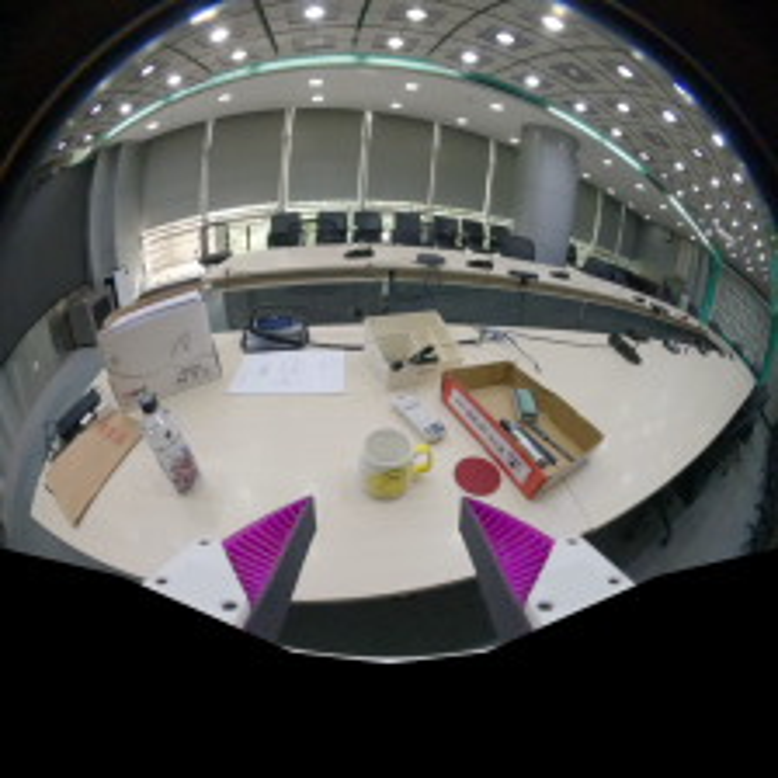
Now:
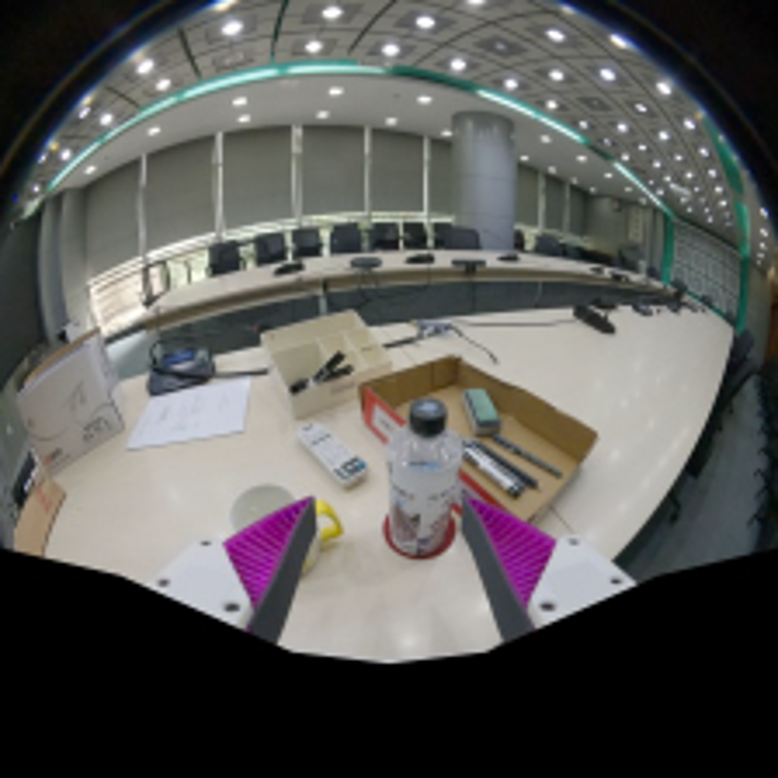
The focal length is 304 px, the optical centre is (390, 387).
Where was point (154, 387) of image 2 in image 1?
[248, 345]
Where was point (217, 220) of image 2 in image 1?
[280, 191]
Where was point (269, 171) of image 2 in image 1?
[337, 152]
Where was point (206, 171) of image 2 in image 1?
[275, 143]
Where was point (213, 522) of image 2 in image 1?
[326, 456]
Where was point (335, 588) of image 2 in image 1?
[420, 506]
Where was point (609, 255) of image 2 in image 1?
[655, 283]
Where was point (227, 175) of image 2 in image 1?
[296, 149]
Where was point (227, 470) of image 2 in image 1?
[334, 420]
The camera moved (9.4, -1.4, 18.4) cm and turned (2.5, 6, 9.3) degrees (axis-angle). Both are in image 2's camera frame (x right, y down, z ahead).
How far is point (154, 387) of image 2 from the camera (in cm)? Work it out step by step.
Match in image 1: (248, 345)
Lens distortion: too large to triangulate
Depth ≈ 60.2 cm
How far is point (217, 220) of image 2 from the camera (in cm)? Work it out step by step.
Match in image 1: (280, 191)
Lens distortion: too large to triangulate
Depth ≈ 369.6 cm
